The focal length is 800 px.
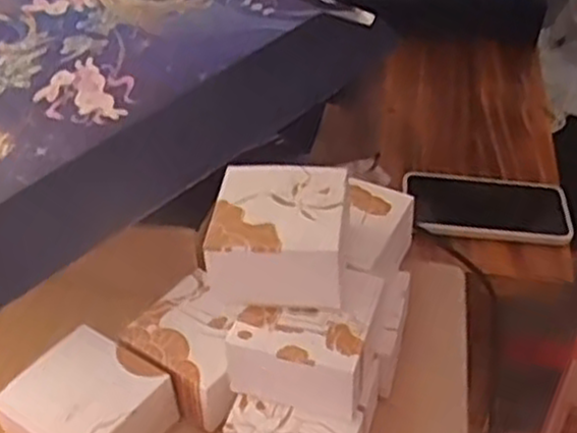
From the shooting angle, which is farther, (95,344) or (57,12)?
(57,12)

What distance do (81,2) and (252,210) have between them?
0.384 metres

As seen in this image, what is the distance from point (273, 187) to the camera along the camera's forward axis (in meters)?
0.539

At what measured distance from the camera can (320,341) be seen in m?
0.503

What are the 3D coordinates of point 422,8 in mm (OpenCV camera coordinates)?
(161, -248, 955)

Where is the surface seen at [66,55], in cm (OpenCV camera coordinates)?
(-19.8, -14.3, 72.2)

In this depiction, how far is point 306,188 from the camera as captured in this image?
531 mm

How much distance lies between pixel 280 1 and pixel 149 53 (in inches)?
4.98

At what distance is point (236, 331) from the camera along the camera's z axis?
0.510 metres

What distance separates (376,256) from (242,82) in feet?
0.640

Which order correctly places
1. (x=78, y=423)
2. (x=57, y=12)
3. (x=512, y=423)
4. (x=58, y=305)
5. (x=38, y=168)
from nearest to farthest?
(x=78, y=423)
(x=38, y=168)
(x=58, y=305)
(x=57, y=12)
(x=512, y=423)

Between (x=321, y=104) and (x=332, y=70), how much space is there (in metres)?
0.035

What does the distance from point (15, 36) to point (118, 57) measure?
0.132 m

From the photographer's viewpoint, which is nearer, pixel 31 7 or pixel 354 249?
pixel 354 249

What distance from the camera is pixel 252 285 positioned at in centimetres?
51.9

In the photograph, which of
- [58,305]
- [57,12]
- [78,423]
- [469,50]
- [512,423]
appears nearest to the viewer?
[78,423]

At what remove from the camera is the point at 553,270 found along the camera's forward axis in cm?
71.0

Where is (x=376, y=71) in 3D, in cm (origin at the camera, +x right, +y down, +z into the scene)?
(8.0, -13.1, 72.7)

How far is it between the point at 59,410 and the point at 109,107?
24.1 centimetres

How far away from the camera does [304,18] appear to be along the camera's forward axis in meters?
0.675

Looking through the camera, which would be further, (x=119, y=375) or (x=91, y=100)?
(x=91, y=100)

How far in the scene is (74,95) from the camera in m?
0.664

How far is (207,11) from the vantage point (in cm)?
73.1
